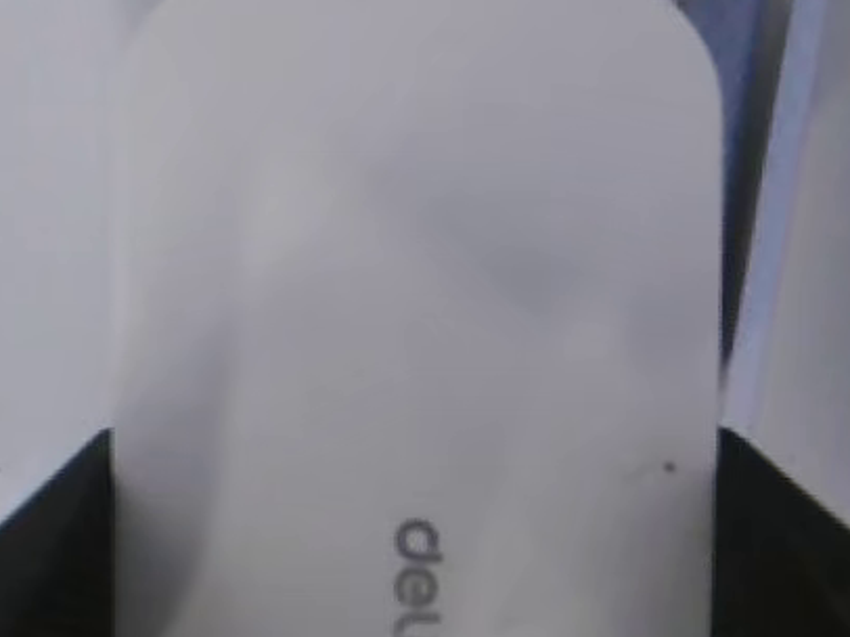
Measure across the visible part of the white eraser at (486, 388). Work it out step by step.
True size: about 6.1 cm
Opposite edges: (120, 388), (717, 388)
Size in the image = 717 - 120 = 597 px
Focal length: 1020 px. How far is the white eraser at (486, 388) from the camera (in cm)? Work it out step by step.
Distance from the camera = focal length * true size / size in the image = 1020 * 6.1 / 597 = 10.4 cm
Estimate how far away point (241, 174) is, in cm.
10.3
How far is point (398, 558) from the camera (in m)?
0.106
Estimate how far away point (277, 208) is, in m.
0.103
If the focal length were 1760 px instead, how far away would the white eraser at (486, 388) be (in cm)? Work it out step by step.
Distance from the camera = focal length * true size / size in the image = 1760 * 6.1 / 597 = 18.0 cm
